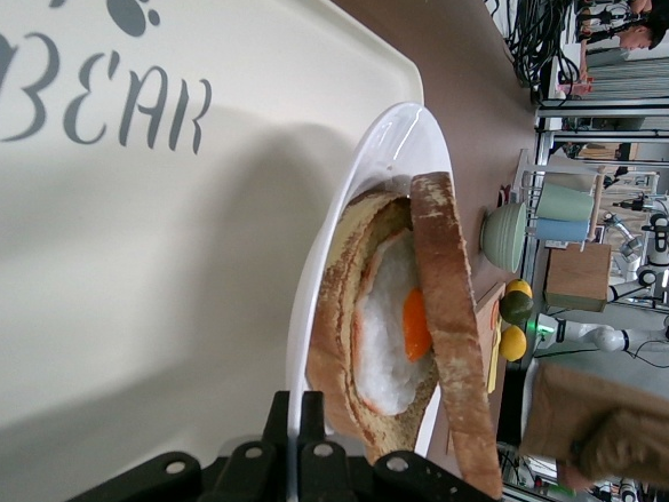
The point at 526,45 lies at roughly eighty-six centimetres from the camera.
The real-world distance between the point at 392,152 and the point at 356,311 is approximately eight centimetres.
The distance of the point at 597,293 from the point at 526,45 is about two hundred sixteen centimetres.
